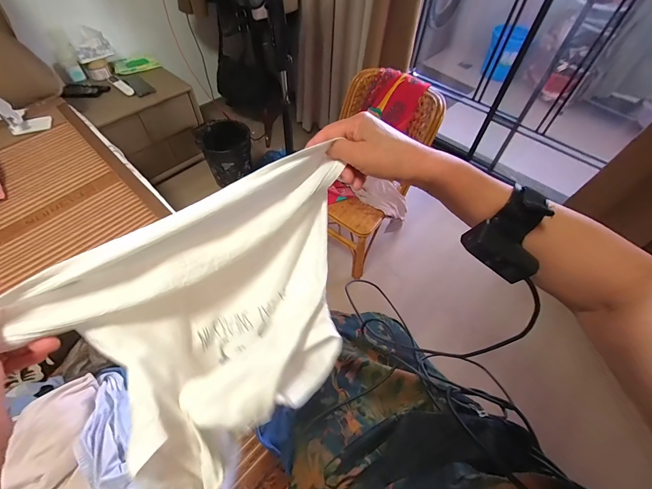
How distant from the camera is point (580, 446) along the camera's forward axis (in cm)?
99.1

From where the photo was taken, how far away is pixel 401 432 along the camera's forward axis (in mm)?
464

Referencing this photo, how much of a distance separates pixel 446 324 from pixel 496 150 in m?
1.096

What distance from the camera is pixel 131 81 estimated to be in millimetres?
1400

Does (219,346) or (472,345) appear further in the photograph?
(472,345)

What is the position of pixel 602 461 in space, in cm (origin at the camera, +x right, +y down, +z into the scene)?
(85.5, 67.4, 94.9)

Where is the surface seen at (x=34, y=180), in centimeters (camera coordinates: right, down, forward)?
(-85.2, -18.6, 90.1)

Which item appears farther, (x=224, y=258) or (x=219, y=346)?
(x=219, y=346)

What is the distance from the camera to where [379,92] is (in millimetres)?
1109

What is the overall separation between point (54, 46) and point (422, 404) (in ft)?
6.054

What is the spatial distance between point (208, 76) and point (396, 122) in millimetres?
1130

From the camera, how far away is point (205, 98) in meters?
1.652

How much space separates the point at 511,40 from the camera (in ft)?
6.756

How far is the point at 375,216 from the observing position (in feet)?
3.720

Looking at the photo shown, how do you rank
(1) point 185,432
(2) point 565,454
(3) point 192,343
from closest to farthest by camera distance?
(1) point 185,432
(3) point 192,343
(2) point 565,454

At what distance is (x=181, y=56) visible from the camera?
5.066 ft

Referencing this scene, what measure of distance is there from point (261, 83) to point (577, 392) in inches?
74.33

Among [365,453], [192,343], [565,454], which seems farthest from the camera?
[565,454]

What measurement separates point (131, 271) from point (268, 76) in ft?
5.305

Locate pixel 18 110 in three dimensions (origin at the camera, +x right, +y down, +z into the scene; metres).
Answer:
(-1.007, -0.439, 1.011)

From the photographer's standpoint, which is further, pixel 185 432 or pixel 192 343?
pixel 192 343

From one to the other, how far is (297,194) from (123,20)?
5.416ft

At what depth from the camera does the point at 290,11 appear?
4.861 feet
